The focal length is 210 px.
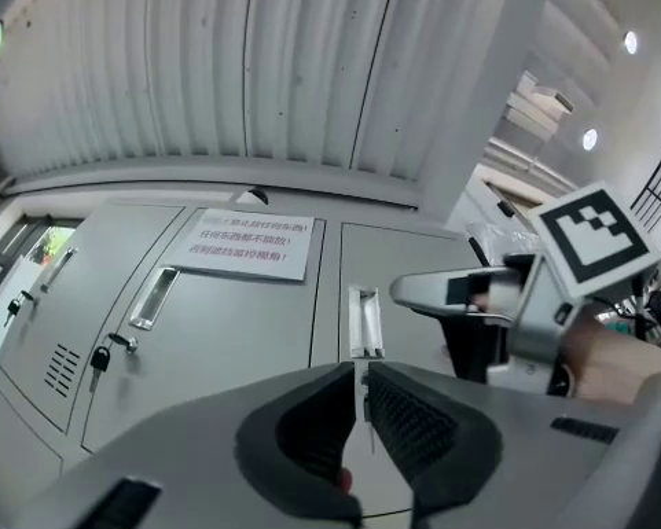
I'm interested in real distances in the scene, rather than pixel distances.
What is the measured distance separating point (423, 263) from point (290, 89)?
4.178 ft

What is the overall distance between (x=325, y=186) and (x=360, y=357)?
47.94 inches

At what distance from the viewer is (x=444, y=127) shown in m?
0.974

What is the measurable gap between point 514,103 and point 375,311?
14.394 feet

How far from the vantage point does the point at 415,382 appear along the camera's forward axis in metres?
0.077

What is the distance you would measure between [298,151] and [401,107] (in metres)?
0.711

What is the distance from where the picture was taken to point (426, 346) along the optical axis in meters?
0.237

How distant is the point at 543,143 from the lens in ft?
7.370

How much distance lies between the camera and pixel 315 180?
1.257 meters

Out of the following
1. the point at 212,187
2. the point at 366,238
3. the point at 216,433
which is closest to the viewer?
the point at 216,433

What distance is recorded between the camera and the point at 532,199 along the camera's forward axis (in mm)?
2865

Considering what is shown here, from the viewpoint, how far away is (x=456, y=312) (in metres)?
0.117

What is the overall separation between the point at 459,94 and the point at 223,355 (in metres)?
1.423

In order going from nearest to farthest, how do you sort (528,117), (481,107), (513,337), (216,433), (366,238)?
(216,433) → (513,337) → (366,238) → (481,107) → (528,117)

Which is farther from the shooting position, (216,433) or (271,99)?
(271,99)

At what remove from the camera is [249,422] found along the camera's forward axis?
0.172 feet

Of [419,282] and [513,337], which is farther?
[419,282]

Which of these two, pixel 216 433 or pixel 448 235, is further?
pixel 448 235

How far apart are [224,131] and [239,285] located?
4.626ft

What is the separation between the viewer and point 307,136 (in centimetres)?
121.0

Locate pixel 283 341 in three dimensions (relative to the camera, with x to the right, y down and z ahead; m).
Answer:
(-0.055, 0.088, 0.232)

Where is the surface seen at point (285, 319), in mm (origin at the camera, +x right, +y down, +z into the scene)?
(-56, 67, 251)

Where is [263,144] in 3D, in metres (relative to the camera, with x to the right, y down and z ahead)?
(-0.464, -0.785, 1.260)
